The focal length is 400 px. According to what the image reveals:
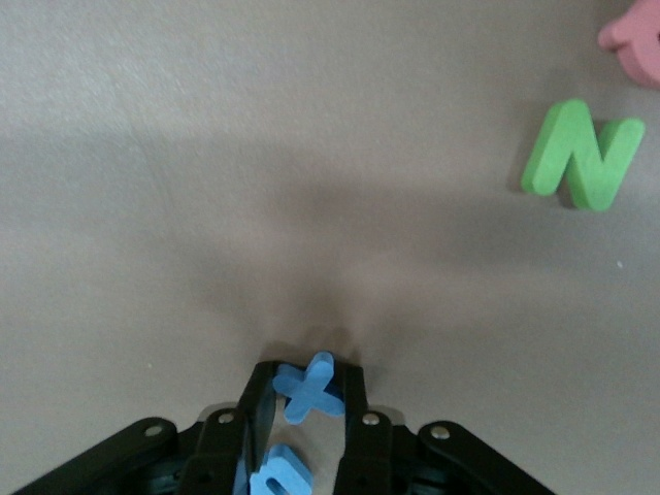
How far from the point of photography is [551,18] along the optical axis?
0.13 meters

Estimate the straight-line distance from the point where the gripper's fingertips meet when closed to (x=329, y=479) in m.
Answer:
0.04

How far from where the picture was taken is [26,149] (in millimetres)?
134

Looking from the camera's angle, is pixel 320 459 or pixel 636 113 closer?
pixel 636 113

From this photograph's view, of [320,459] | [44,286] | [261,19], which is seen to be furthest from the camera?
[320,459]

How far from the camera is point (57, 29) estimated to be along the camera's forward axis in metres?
0.12

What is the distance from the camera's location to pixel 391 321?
151 mm

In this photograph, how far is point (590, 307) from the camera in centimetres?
15.1

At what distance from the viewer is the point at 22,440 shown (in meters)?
0.16

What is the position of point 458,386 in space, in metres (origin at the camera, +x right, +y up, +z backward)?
(0.050, -0.053, -0.158)

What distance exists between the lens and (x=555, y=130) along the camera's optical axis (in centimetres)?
12.7

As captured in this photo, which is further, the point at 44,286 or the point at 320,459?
the point at 320,459

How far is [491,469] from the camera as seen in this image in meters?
0.09

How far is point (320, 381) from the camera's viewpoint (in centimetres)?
14.5

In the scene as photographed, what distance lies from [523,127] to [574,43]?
2.9 cm

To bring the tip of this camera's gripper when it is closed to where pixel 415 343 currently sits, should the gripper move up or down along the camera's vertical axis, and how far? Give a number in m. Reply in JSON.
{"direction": "up", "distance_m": 0.027}

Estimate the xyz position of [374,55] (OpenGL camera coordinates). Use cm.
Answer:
(1.3, 6.3, -12.8)

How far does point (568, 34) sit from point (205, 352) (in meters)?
0.17

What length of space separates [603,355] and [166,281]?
171 mm

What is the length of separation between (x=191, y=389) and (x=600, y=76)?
0.18 meters

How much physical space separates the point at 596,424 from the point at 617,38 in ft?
0.48

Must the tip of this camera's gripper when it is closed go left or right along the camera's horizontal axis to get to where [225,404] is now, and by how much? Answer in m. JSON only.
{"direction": "left", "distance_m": 0.033}

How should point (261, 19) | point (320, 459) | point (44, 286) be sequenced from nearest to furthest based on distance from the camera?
point (261, 19) < point (44, 286) < point (320, 459)

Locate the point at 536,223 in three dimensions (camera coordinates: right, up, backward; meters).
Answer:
(0.073, 0.010, -0.143)

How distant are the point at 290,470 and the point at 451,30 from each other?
167mm

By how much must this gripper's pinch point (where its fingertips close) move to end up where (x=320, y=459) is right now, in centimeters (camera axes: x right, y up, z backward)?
(0.5, -2.4, -0.2)
